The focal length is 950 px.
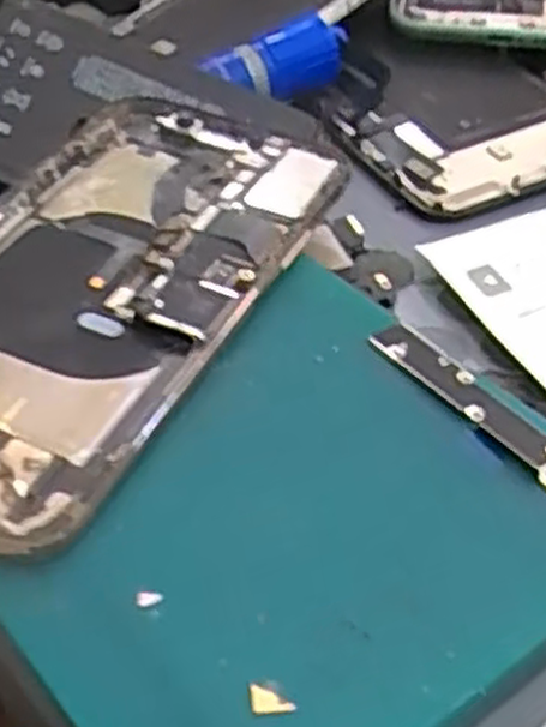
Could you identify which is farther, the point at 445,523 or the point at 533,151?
the point at 533,151

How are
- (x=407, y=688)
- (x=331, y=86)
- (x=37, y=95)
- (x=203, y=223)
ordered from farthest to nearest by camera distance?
(x=331, y=86) → (x=37, y=95) → (x=203, y=223) → (x=407, y=688)

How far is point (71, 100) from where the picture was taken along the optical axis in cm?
27.3

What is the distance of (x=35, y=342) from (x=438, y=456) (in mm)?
88

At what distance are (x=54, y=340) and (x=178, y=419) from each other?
0.119ft

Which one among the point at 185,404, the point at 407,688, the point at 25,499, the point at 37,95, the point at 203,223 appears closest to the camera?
the point at 407,688

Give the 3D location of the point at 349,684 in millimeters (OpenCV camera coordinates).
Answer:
(12, 52, 149)

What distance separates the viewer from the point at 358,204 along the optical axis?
27.2 centimetres

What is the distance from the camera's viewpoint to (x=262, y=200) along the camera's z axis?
23.8cm

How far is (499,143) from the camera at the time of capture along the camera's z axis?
0.962 feet

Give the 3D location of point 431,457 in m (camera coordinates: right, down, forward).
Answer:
(0.031, 0.019, 0.186)

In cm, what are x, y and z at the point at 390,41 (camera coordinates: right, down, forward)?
(3.8, -10.4, 33.0)

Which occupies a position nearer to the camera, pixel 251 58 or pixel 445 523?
pixel 445 523

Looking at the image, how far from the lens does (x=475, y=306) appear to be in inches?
9.36

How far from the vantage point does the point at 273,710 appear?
5.66 inches

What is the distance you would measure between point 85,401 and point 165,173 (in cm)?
8.3

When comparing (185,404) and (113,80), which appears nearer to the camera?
(185,404)

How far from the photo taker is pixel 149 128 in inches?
10.44

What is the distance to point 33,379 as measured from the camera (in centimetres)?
19.7

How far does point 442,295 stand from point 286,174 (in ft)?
0.163

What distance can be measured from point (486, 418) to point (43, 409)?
0.288ft

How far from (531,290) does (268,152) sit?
0.245 feet

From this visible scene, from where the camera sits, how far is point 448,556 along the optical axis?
0.169m
